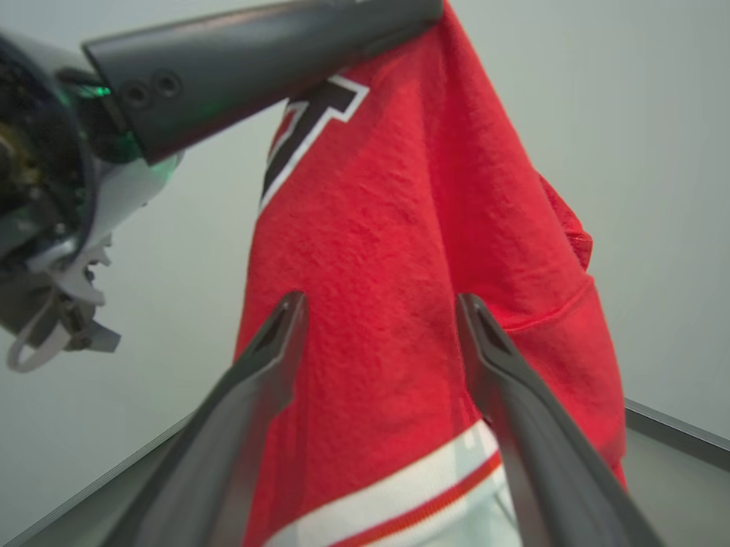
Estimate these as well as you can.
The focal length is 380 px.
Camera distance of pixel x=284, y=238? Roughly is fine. Looks like 12 centimetres.
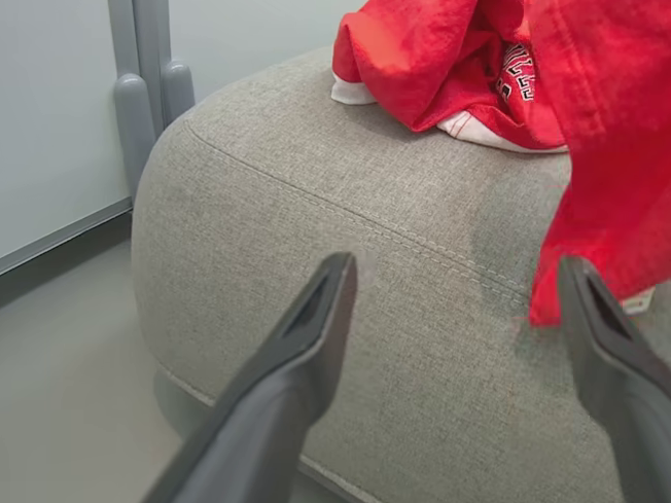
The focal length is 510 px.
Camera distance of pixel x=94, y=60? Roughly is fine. Looks like 58 centimetres.
